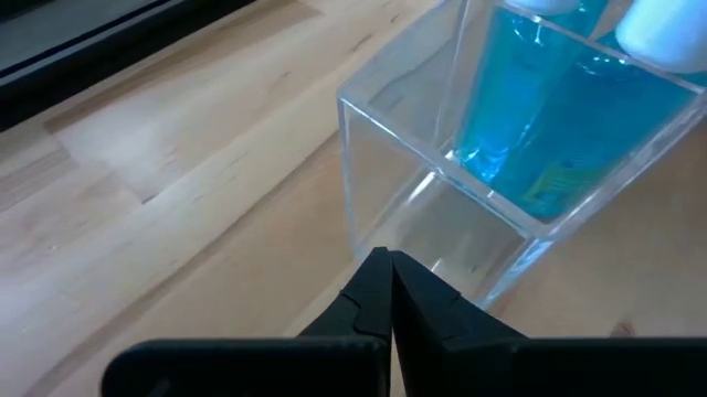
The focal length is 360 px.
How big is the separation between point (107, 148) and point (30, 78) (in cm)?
8.8

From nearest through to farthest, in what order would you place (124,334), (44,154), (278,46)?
1. (124,334)
2. (44,154)
3. (278,46)

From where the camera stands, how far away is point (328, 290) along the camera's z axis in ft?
0.549

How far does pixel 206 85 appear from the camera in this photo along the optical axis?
252 millimetres

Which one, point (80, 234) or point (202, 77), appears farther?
point (202, 77)

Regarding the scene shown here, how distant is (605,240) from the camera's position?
0.191 meters

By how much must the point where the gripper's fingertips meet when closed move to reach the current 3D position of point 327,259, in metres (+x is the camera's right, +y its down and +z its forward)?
(-0.024, 0.009, 0.067)

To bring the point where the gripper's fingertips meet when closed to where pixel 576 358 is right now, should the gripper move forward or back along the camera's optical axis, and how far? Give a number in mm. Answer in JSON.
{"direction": "back", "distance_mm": 74}

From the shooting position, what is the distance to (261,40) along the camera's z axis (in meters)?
0.290

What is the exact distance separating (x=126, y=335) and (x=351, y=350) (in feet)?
0.517

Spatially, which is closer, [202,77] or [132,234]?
[132,234]

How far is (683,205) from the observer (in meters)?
0.209

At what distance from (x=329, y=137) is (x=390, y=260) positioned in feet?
0.481

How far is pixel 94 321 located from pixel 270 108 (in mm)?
155

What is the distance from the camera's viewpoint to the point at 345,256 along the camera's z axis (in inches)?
7.01

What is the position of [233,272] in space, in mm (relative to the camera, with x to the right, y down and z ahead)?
(-59, 34, 170)

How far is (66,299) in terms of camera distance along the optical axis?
0.159 meters

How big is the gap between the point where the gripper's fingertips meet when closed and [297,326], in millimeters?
69

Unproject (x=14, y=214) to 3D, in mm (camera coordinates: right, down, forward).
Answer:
(-177, 6, 184)

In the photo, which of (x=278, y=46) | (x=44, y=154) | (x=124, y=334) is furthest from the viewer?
(x=278, y=46)

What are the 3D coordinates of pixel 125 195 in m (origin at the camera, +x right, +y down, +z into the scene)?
(-0.126, -0.004, 0.194)

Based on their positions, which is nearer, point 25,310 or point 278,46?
point 25,310

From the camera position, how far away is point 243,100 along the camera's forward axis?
0.801 ft

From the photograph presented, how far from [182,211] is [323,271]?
83mm

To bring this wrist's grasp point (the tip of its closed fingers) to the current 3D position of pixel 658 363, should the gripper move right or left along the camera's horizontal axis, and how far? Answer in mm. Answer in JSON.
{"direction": "right", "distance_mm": 20}

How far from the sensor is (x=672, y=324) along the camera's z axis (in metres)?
0.165
